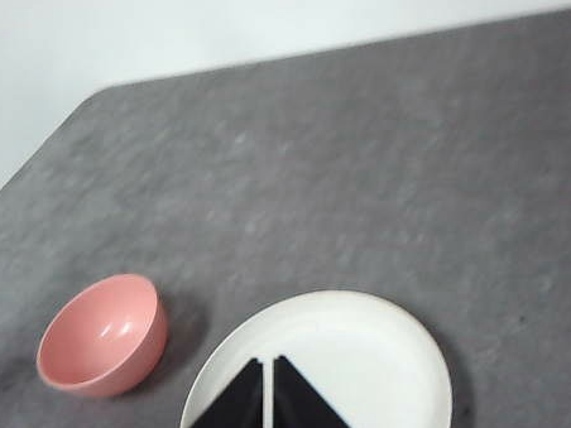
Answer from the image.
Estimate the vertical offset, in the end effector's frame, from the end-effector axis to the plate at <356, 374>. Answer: Down by 17.9 cm
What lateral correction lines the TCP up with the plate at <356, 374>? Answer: Right by 6.9 cm
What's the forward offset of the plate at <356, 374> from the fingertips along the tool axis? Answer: 26.0 cm
